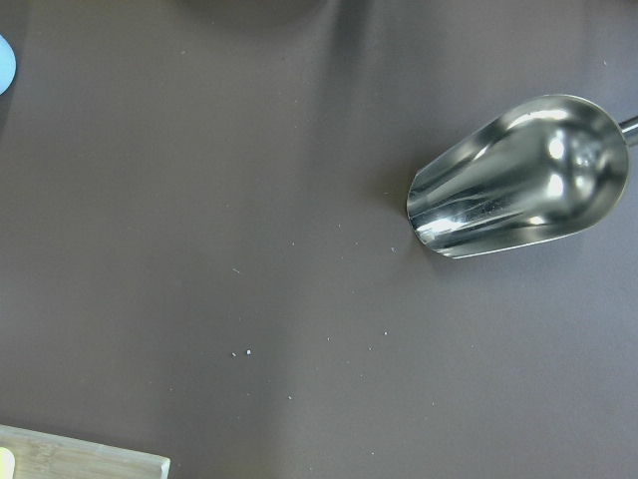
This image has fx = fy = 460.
1. Give the 3D distance separating the spot at pixel (x=609, y=127) and the metal scoop at (x=518, y=175). No need to be exact. Answer absent if you can't see it.
6 centimetres
2. Camera-to-spot at pixel (x=203, y=74) range? No need to be exact.
36 centimetres
3. Give the depth of the spot at pixel (x=403, y=376) relative to the camera. No need to be exact.
34 centimetres
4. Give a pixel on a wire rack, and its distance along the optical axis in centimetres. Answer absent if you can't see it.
absent
